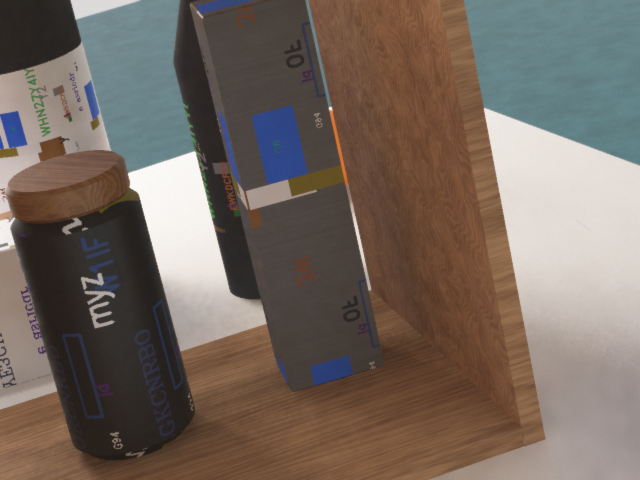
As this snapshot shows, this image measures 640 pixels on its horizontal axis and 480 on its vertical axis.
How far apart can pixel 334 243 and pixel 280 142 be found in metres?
0.06

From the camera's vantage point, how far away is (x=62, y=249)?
768mm

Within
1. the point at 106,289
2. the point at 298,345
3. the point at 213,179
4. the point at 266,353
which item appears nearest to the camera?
the point at 106,289

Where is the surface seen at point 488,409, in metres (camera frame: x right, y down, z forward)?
(0.075, 0.075, 0.780)

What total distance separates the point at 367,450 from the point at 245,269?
237 millimetres

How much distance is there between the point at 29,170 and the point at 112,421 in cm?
12.0

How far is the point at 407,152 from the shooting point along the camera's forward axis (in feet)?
2.62

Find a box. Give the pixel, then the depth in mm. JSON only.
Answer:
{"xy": [289, 187], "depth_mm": 808}

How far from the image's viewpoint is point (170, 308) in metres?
1.00

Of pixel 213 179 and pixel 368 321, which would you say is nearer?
pixel 368 321

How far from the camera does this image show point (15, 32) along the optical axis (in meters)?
0.96

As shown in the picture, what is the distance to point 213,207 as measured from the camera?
3.222ft

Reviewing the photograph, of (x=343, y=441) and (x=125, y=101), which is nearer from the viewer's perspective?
(x=343, y=441)

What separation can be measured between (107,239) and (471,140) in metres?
0.17

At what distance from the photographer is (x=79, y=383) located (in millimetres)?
794

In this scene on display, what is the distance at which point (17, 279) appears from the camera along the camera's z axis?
929 mm

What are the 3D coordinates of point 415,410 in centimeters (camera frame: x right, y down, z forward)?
(4.3, 7.7, 79.5)

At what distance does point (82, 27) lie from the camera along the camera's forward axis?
17.342ft
